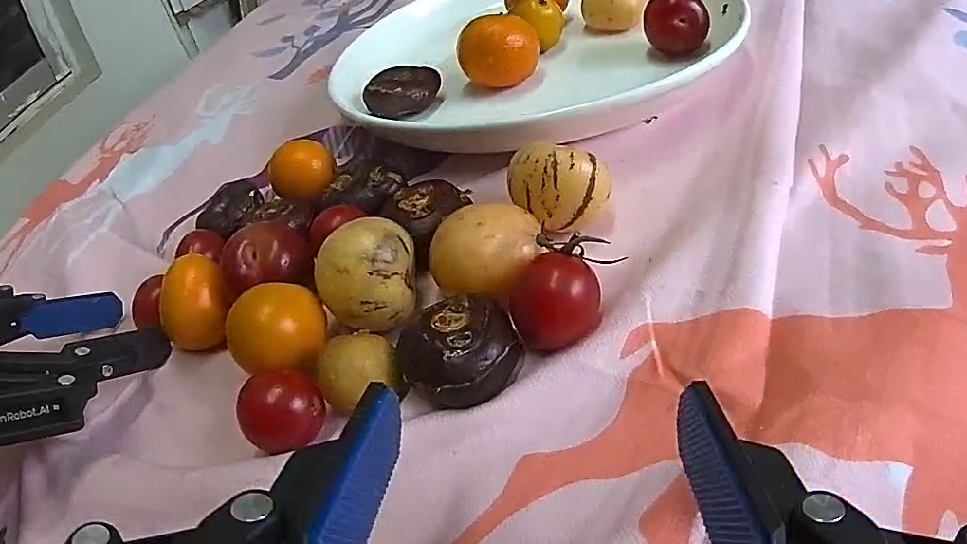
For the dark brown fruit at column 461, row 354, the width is 1.5 inches.
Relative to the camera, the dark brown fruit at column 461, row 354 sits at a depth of 6.9 inches.
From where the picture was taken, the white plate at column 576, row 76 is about 12.9 inches away.
